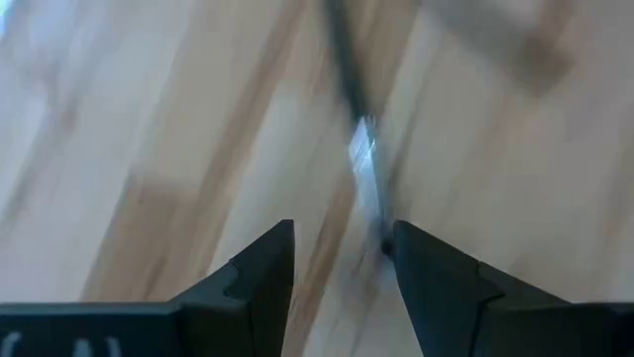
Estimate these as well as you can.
- Please determine how far apart the brush at x=363, y=163 and the spot at pixel x=220, y=248 are. I need it in meters. Tell me briefly.
- The distance is about 0.064 m.
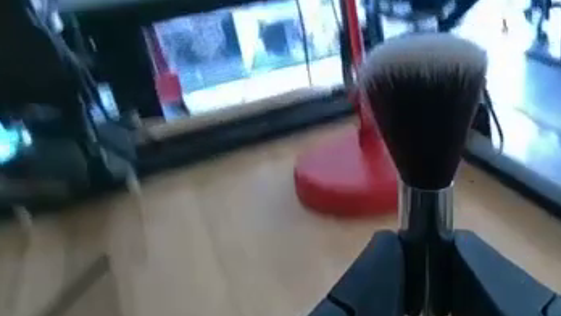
- Please determine how far apart the spot at pixel x=15, y=166 and the fluffy-headed brush at x=419, y=131 are. I need it in meters. Tell me briefly.
- The distance is about 0.261 m.
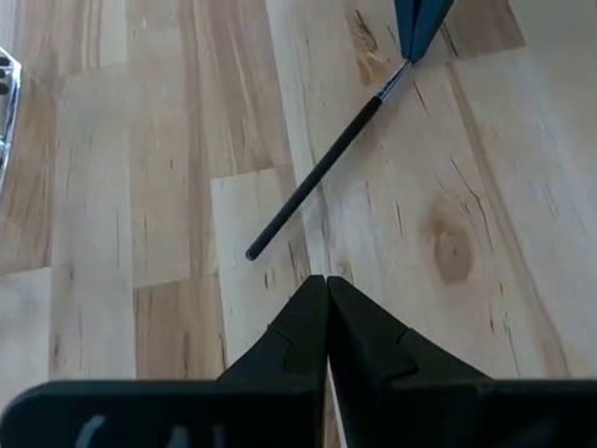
- Please determine how far apart the brush at x=322, y=168 and the spot at pixel x=411, y=210 are. I need it in meters. Tell me briefly.
- The distance is about 0.048 m.
